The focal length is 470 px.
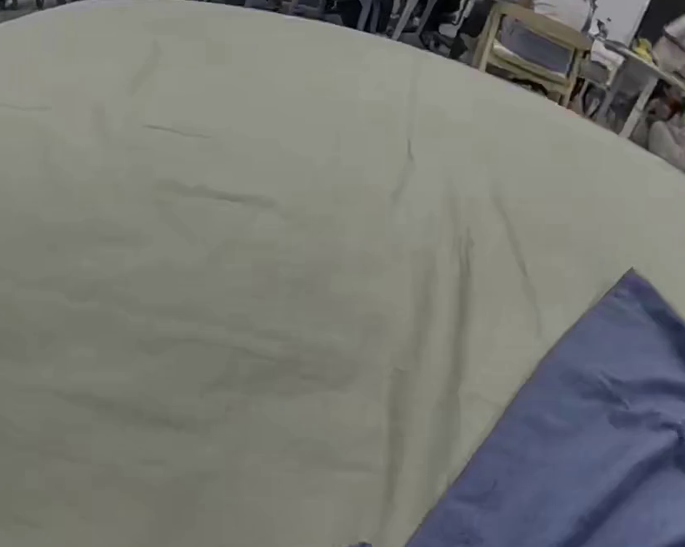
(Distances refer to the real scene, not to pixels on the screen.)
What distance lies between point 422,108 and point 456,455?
0.53 metres

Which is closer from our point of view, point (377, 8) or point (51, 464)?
point (51, 464)

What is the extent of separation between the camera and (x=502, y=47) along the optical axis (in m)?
2.42

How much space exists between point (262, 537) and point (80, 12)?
1.18 meters

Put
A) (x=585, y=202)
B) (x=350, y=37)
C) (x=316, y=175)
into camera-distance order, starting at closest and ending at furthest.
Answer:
1. (x=316, y=175)
2. (x=585, y=202)
3. (x=350, y=37)

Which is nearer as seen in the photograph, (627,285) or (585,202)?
(627,285)

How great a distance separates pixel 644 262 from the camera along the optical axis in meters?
0.46

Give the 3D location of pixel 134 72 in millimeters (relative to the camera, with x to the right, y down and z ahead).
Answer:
(-247, -258, 525)

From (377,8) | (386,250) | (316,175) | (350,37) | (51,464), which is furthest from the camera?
(377,8)

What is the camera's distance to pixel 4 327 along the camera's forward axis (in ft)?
0.65

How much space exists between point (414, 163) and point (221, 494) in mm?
365

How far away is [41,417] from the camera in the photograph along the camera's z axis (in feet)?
0.55

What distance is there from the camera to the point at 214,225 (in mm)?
296

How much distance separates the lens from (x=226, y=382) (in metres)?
0.20

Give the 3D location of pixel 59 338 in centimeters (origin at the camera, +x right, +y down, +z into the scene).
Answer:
(-13.6, 2.5, 20.0)

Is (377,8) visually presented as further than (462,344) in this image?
Yes

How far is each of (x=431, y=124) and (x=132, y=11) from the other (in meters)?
0.79

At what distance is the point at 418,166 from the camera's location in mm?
450

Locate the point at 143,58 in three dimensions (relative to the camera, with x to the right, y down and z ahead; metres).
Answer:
(-0.261, -0.306, 0.581)

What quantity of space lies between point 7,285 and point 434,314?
9.64 inches

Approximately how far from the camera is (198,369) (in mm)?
207

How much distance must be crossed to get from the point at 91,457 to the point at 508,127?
0.69 meters

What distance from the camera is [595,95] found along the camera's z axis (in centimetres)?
338.1
